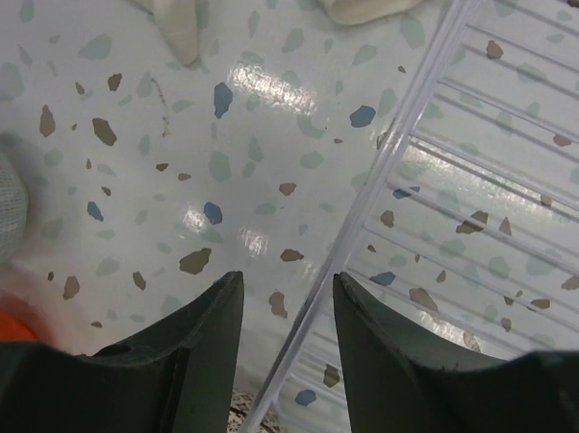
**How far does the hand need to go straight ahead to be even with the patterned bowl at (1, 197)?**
Still 72 mm.

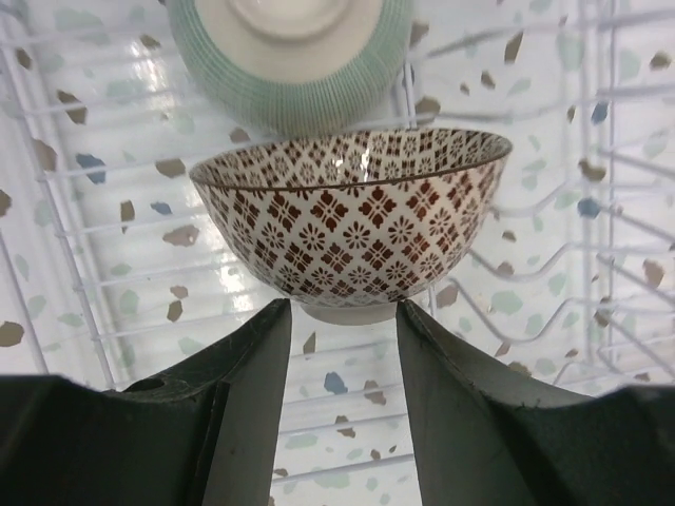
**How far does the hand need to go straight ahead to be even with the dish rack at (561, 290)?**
Still 73 mm.

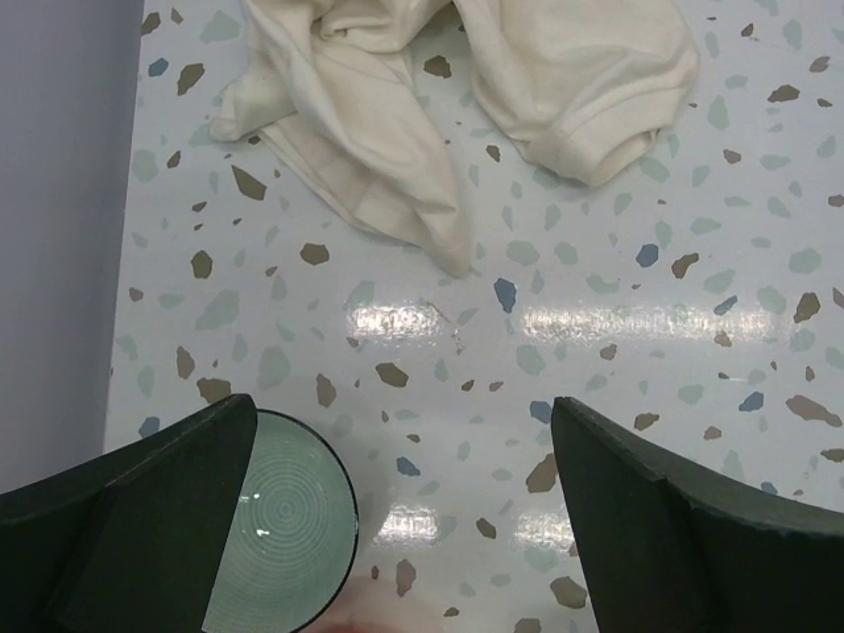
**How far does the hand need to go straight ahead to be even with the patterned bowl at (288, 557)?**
Still 13 mm.

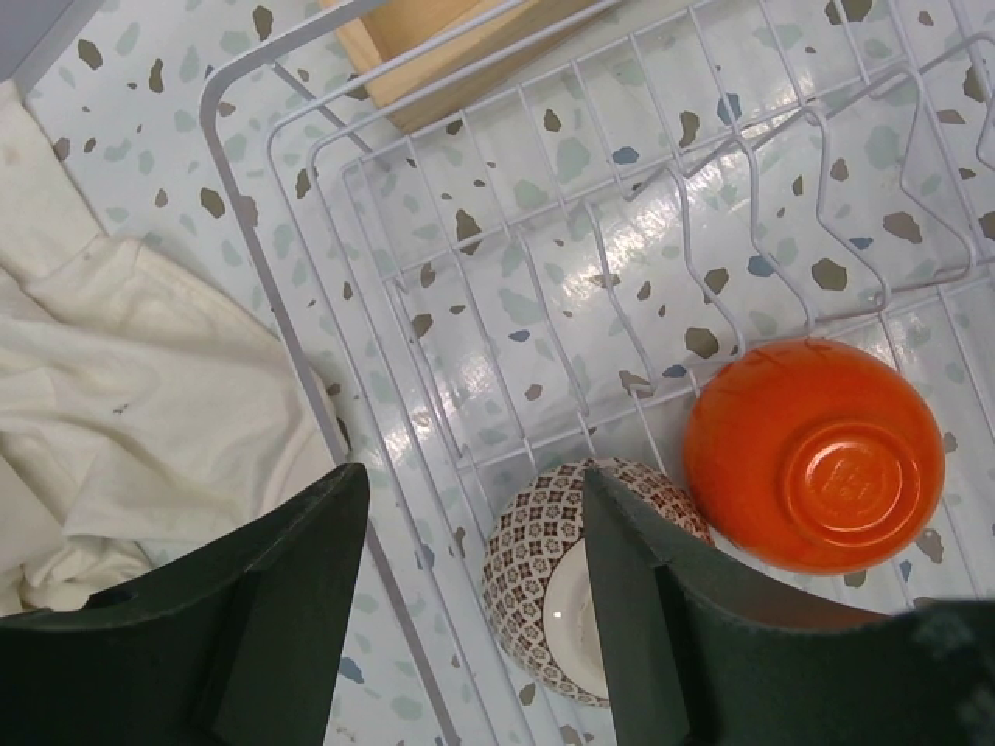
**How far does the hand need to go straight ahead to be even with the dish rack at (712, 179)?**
Still 202 mm.

